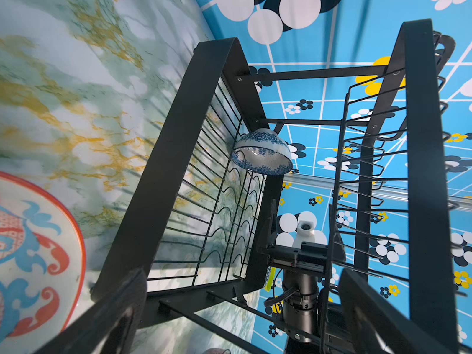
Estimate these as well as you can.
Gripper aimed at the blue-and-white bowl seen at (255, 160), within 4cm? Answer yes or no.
no
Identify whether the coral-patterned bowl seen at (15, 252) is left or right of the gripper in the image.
left
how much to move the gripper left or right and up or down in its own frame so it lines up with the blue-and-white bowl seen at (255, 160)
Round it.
4cm right, 9cm down
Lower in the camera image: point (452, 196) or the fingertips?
the fingertips
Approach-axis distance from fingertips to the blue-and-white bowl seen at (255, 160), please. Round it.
32cm
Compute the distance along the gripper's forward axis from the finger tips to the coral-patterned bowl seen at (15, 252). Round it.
2cm
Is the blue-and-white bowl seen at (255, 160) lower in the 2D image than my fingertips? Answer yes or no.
no
